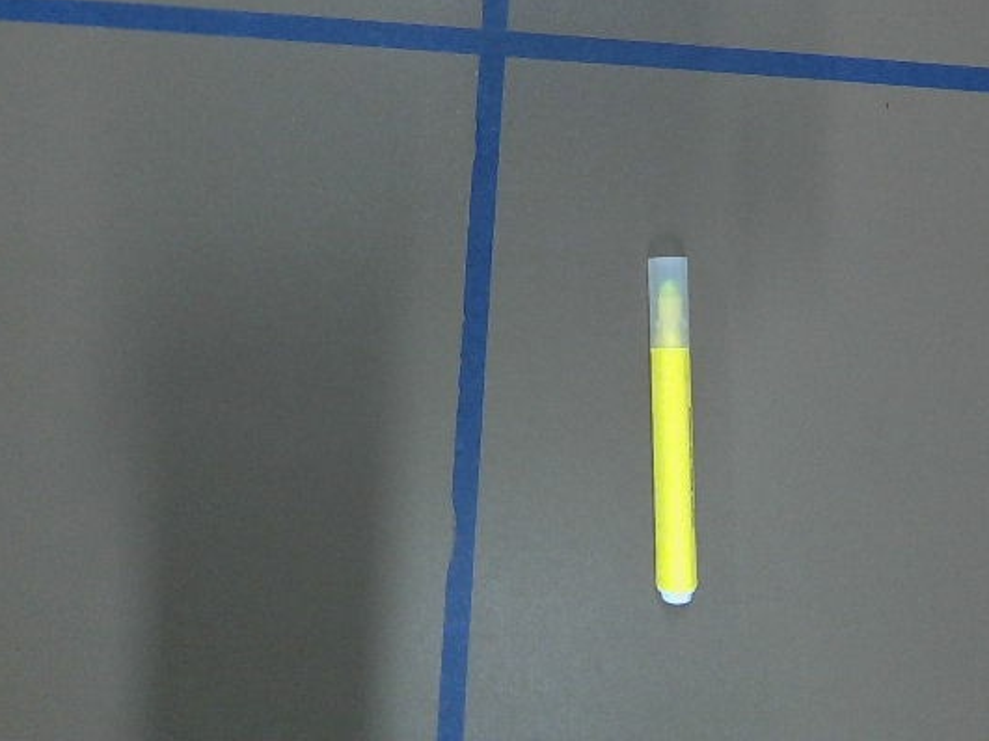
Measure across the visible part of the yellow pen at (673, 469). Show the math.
Real size: about 13.7 cm
Endpoints: (668, 255), (677, 603)
Size in the image = sqrt((677 - 668)^2 + (603 - 255)^2) = 348 px
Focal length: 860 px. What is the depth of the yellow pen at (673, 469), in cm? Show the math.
Distance = focal length * real size / size in the image = 860 * 13.7 / 348 = 33.9 cm
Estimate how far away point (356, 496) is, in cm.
33.5
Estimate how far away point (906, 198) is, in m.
0.351
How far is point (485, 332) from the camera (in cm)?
33.9
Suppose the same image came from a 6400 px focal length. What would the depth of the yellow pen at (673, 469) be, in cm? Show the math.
Distance = focal length * real size / size in the image = 6400 * 13.7 / 348 = 252.0 cm
